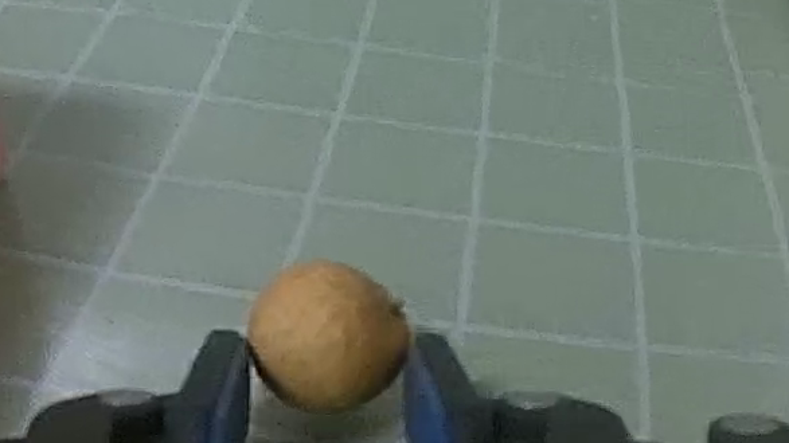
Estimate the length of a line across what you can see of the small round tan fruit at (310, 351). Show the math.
Actual size ≈ 2.2 cm
Edge pixels: (272, 390), (378, 285)
Size in the image = sqrt((378 - 272)^2 + (390 - 285)^2) = 149 px
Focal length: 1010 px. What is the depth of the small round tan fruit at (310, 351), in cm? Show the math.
Distance from the camera = focal length * actual size / size in the image = 1010 * 2.2 / 149 = 14.9 cm
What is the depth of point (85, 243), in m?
0.22
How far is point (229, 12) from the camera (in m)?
0.30
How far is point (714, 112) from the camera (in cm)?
26.6
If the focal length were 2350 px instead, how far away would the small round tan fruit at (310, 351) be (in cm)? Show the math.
Distance from the camera = focal length * actual size / size in the image = 2350 * 2.2 / 149 = 34.7 cm
